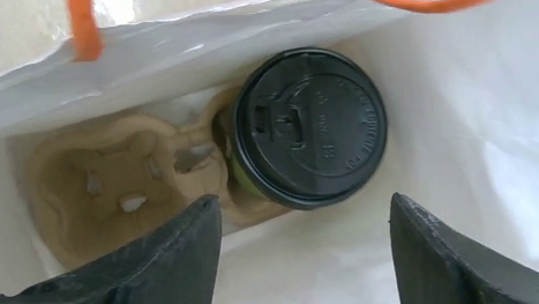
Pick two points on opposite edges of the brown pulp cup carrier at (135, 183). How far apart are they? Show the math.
Real span ≈ 12.8 cm
Edges: (32, 209), (225, 161)
Apparent span = √((225 - 32)² + (209 - 161)²) = 199 px
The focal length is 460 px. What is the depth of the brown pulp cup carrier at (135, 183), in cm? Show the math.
Distance from the camera = focal length · real span / apparent span = 460 · 12.8 / 199 = 29.6 cm
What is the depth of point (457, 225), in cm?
21.9
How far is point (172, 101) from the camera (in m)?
0.319
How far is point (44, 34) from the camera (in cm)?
32.2
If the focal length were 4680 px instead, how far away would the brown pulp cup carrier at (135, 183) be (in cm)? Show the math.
Distance from the camera = focal length · real span / apparent span = 4680 · 12.8 / 199 = 301.0 cm
